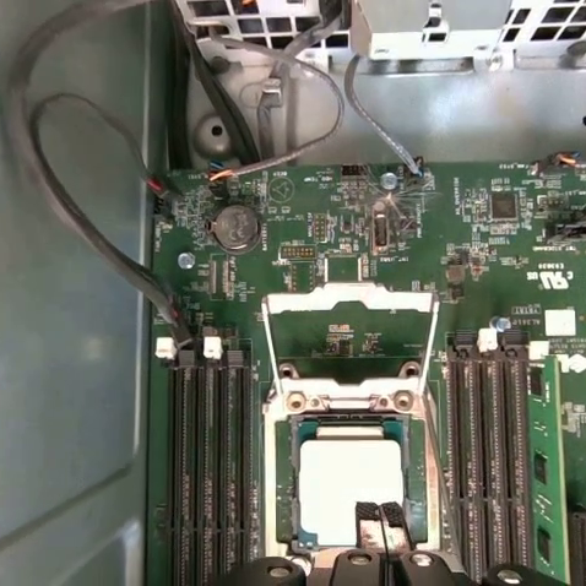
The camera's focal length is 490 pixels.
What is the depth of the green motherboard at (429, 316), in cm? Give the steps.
Actual size ≈ 16.8 cm
Opposite edges: (429, 163), (429, 542)
Size in pixels = 542 - 163 = 379 px
Depth = focal length × actual size / size in pixels = 490 × 16.8 / 379 = 21.7 cm
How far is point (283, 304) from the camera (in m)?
0.170
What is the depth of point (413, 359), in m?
0.217
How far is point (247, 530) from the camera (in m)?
0.211
